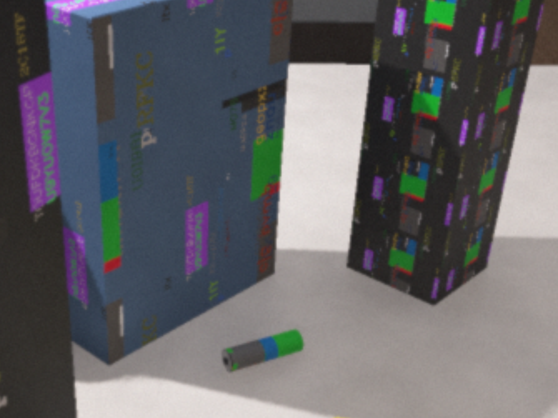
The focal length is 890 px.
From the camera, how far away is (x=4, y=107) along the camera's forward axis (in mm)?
310

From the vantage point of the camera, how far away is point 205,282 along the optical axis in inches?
22.65

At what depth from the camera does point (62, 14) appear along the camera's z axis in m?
0.45

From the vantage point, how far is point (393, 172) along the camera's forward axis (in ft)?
1.96

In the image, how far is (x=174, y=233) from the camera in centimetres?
53.4

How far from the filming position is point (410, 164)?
58.7 centimetres

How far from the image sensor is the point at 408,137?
581mm
